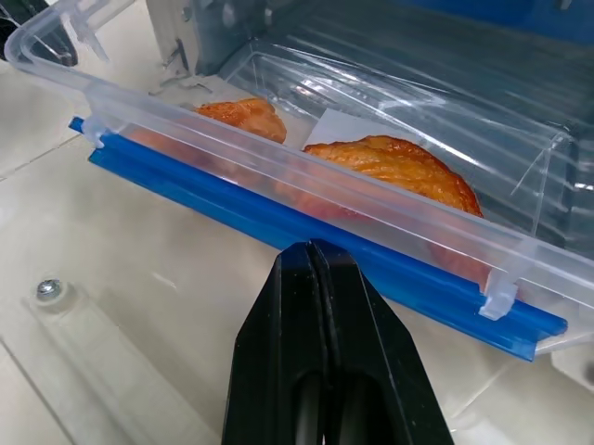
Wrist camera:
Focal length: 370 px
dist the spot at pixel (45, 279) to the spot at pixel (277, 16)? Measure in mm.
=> 199 mm.
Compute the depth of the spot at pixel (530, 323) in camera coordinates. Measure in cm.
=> 9.2 cm.
